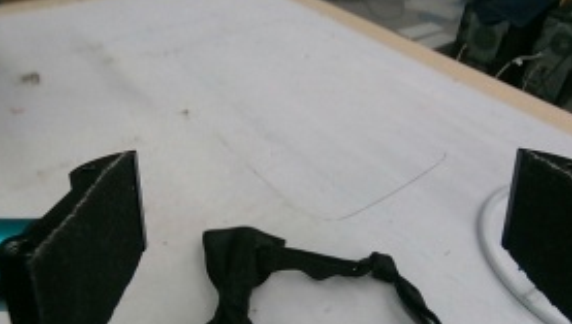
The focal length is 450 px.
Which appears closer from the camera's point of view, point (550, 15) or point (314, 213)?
point (314, 213)

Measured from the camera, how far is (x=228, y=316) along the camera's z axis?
212 mm

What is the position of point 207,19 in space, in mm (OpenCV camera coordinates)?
(-93, -170, 530)

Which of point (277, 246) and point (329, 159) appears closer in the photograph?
point (277, 246)

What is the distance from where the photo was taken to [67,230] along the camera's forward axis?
0.066 meters

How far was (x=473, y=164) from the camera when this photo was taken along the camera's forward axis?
337mm

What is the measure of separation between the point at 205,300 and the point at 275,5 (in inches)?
17.52

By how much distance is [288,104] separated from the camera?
1.279 feet

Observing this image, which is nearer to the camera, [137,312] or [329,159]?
[137,312]

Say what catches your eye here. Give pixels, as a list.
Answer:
- bow tie (252, 320)

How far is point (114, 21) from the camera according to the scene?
51.3cm

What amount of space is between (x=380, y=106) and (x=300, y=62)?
0.104m

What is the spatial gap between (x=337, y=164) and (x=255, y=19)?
280 mm

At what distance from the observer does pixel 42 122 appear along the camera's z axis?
0.351 meters

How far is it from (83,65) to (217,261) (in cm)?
28.5

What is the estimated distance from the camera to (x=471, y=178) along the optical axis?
12.77 inches

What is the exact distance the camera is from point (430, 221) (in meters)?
0.288

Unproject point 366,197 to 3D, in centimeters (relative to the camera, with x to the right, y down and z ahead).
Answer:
(5.4, 2.3, 30.3)
